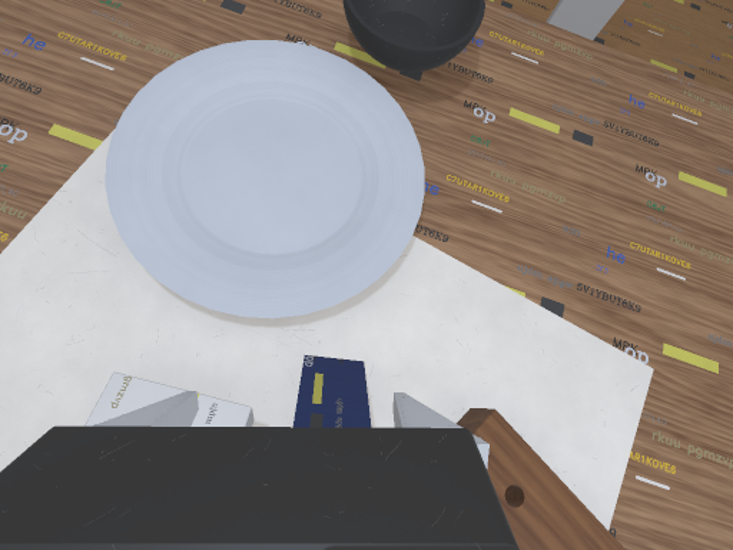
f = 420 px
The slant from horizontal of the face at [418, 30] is 0 degrees.
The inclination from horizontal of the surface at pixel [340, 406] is 55 degrees.
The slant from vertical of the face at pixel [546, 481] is 90 degrees.
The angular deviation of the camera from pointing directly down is 19 degrees.
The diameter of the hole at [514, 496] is 13 mm.
